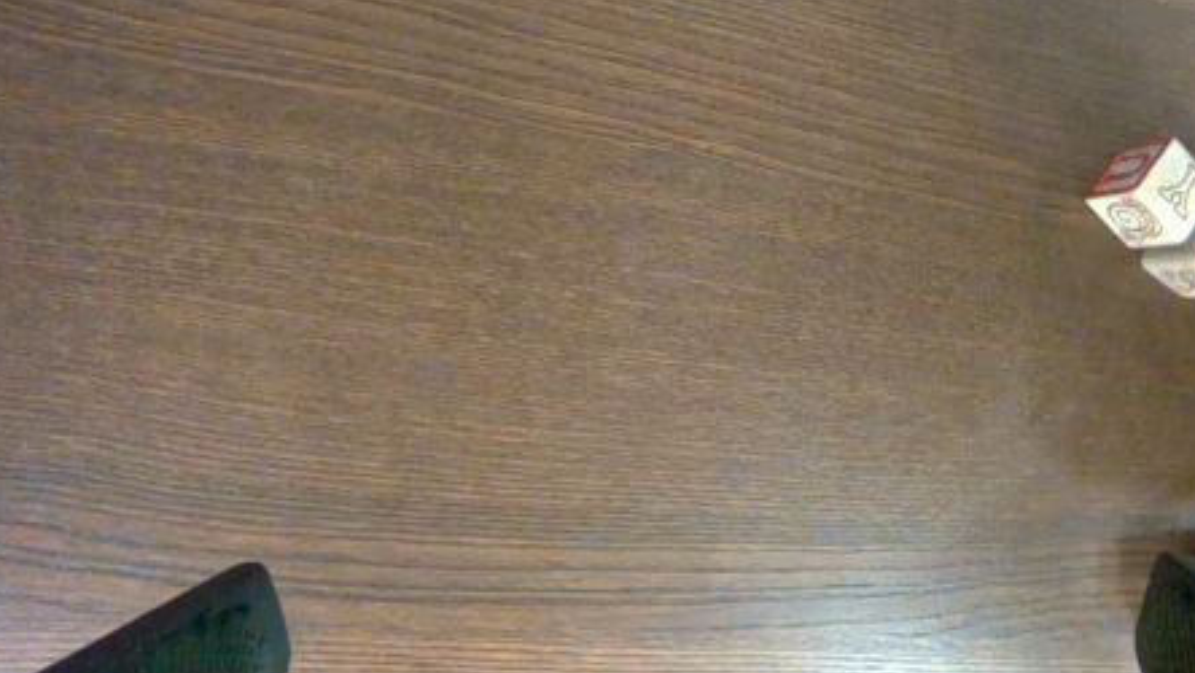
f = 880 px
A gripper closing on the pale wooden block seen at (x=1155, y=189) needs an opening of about 4.0 cm.
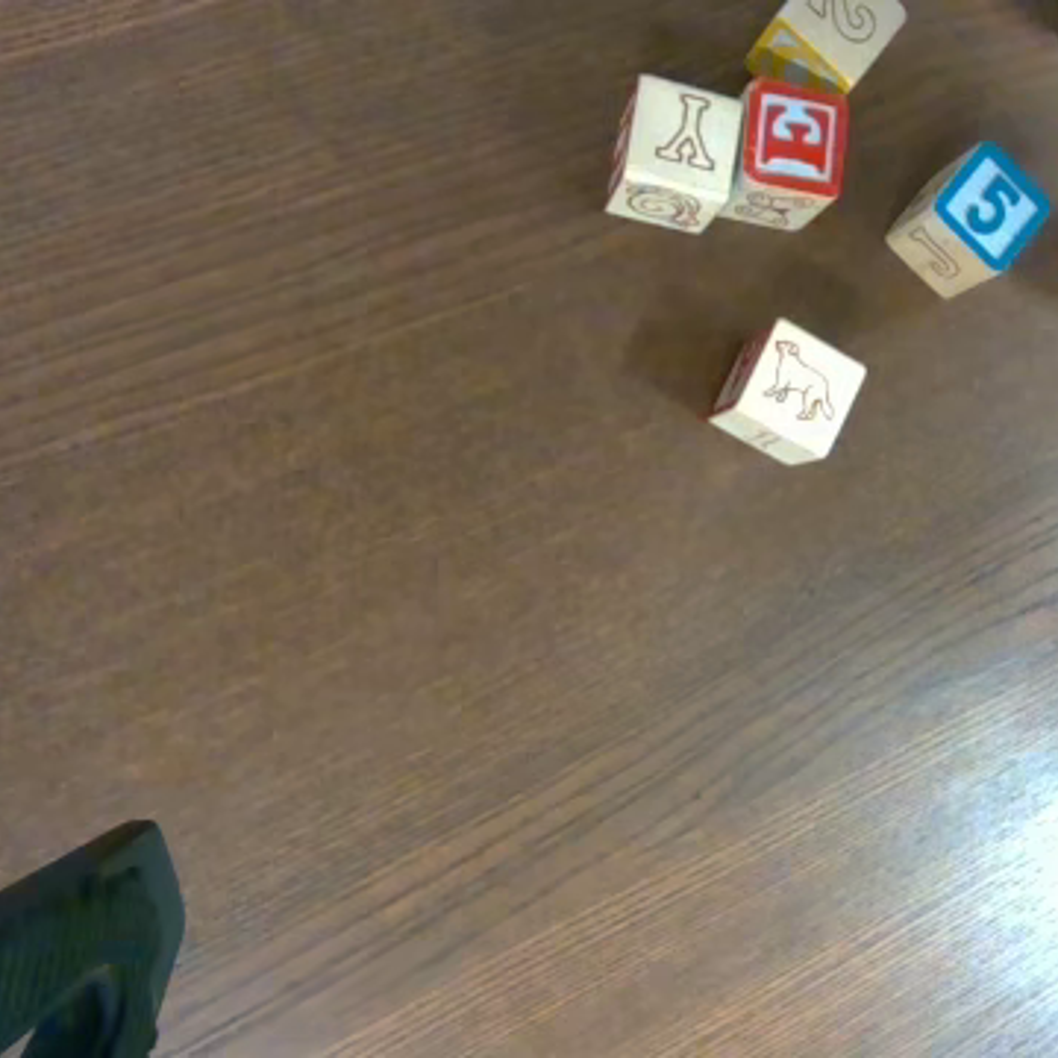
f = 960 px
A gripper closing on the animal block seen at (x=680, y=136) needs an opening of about 3.2 cm.
